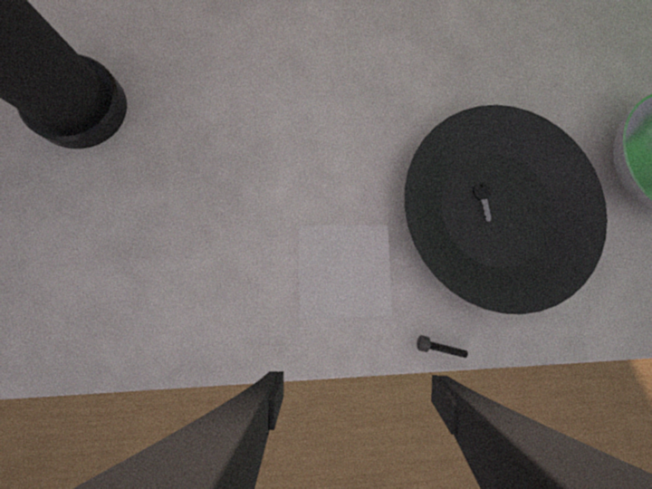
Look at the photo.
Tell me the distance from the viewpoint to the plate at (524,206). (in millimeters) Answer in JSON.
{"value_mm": 342}
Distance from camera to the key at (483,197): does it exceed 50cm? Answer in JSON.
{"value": false}
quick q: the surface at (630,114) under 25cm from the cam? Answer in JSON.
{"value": false}
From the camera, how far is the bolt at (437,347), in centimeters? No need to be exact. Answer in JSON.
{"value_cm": 30}
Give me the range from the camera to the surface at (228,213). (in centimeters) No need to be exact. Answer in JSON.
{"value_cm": 31}
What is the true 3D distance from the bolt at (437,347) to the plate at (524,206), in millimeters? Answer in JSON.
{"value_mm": 182}
